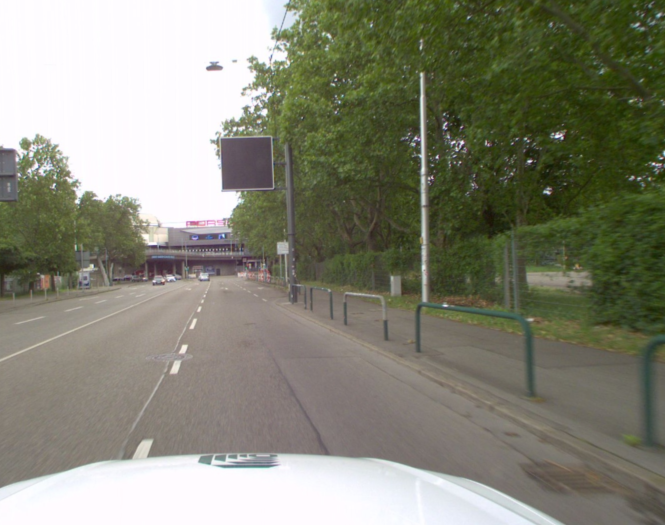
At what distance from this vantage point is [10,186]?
19.7 metres

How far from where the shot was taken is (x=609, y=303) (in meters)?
10.4

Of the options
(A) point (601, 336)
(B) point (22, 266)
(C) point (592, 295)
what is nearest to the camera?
(A) point (601, 336)

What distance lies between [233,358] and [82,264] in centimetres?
4507

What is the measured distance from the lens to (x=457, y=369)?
727 cm

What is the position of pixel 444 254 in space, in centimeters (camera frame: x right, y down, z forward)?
(429, -30, 2140)

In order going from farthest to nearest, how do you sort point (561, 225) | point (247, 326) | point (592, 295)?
point (247, 326)
point (561, 225)
point (592, 295)

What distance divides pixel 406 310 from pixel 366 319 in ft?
7.77

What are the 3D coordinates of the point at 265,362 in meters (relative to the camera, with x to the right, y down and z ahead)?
(-1.20, 1.68, 8.18)

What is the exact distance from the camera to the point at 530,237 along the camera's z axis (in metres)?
12.9

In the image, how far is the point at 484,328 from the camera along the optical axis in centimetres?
1141

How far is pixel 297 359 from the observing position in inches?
335

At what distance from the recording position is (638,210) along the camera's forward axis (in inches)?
383

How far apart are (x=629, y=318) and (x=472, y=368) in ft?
13.3

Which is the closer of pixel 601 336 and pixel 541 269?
pixel 601 336

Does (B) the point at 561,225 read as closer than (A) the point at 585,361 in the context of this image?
No

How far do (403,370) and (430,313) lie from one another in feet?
24.1

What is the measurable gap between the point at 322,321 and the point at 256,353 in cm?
537

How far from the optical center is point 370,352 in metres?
9.19

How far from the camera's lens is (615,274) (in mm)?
10170

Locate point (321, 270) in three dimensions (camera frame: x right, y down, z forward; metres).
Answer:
(-1.63, 0.79, 49.00)

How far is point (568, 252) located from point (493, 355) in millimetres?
4334
